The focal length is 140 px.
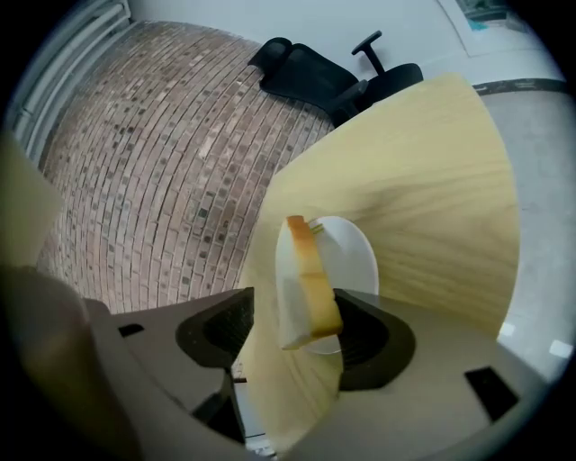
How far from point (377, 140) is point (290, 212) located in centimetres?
21.7

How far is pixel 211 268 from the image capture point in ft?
2.252

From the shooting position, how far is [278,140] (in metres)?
0.753

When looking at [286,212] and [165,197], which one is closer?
[286,212]

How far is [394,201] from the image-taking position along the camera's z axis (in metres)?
0.113

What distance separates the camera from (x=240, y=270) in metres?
0.763

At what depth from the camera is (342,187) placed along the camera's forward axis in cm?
18.4

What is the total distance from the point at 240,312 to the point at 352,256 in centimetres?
11.4

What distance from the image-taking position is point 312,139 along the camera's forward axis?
850 mm

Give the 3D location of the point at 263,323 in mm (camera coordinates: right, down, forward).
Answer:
(-57, 212, 261)

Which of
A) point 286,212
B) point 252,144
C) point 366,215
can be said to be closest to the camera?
point 366,215

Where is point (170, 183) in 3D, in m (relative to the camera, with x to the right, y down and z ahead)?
(-0.600, -0.224, 0.542)

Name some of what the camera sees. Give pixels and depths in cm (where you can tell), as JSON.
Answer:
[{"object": "white plate", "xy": [352, 252], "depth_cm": 13.4}, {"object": "pale wooden table", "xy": [433, 179]}]

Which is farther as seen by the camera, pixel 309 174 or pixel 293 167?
pixel 293 167

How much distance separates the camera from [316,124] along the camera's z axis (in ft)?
2.776

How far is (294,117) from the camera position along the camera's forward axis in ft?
2.532

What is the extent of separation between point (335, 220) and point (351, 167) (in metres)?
0.084

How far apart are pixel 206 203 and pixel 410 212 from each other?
0.771 m
